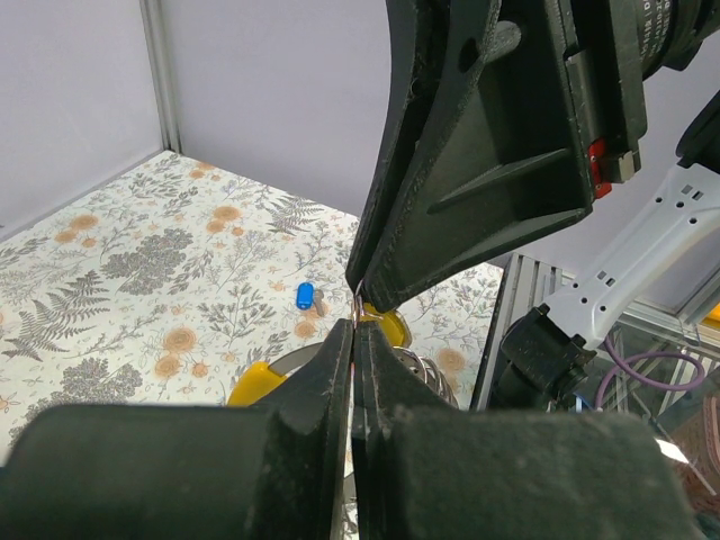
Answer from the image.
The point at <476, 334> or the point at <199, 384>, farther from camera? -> The point at <476, 334>
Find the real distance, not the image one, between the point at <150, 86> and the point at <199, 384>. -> Approximately 61.7 cm
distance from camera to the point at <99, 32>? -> Approximately 69.2 cm
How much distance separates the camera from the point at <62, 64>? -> Approximately 65.7 cm
